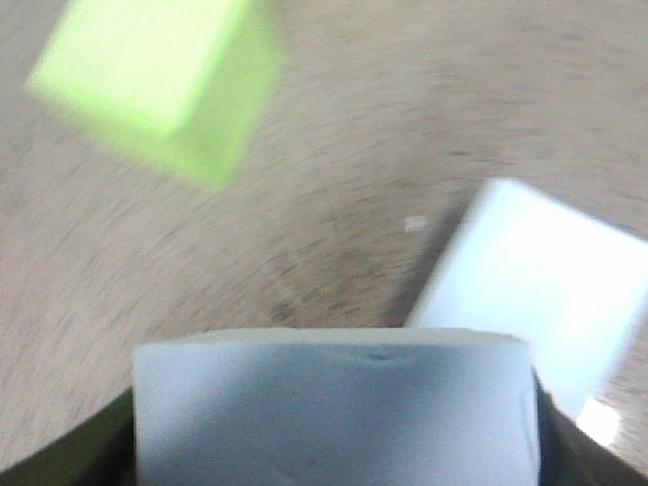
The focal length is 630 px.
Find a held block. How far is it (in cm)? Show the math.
Position in the image: (334, 469)
Edges: (136, 472), (539, 472)
Size in pixels = 539 − 136 = 403 px
Physical size ≈ 5.7 cm
Depth = focal length × physical size / size in pixels = 630 × 5.7 / 403 = 8.9 cm
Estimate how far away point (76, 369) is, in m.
0.271
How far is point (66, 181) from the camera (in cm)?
28.8
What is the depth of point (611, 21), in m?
0.272
